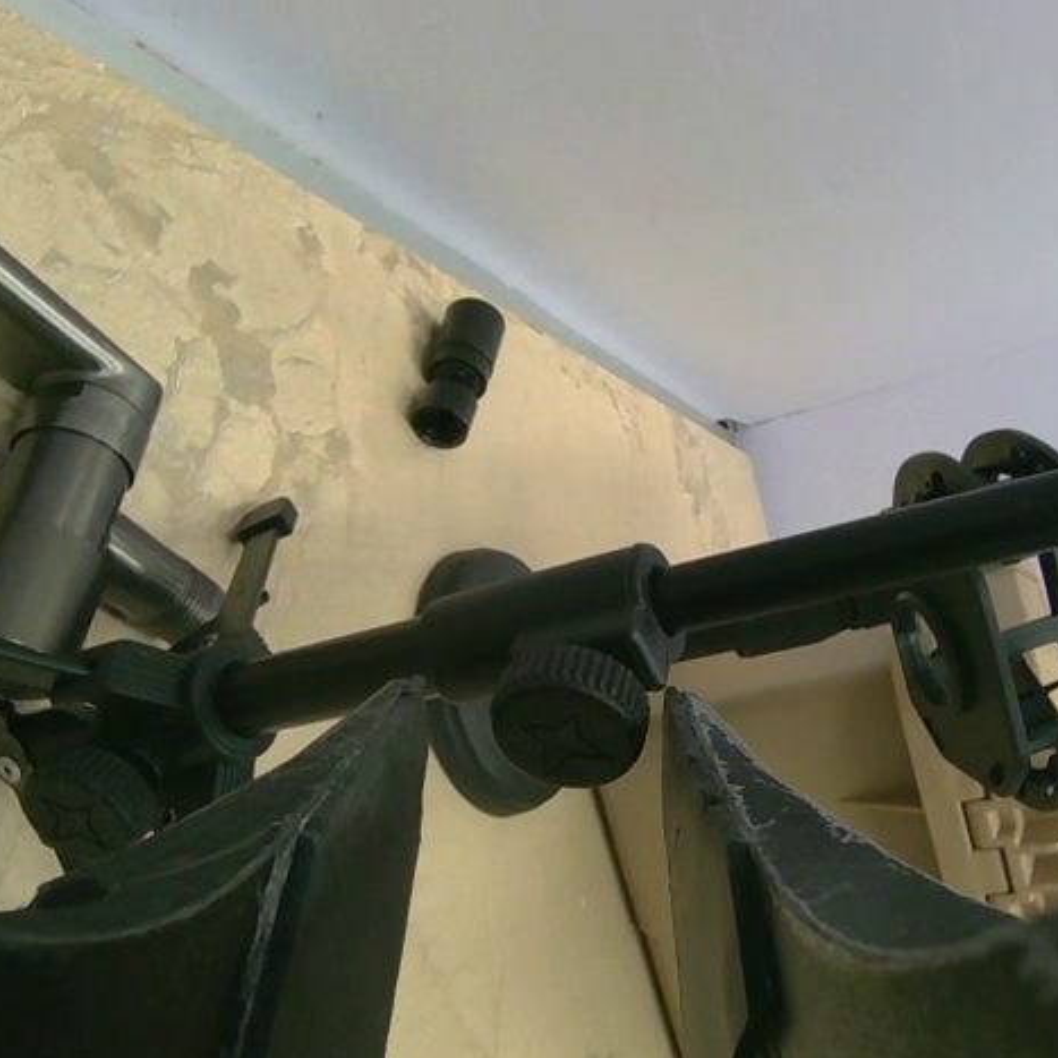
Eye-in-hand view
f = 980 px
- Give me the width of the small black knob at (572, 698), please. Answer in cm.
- 2.2cm.
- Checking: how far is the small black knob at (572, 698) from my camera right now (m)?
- 0.131m.
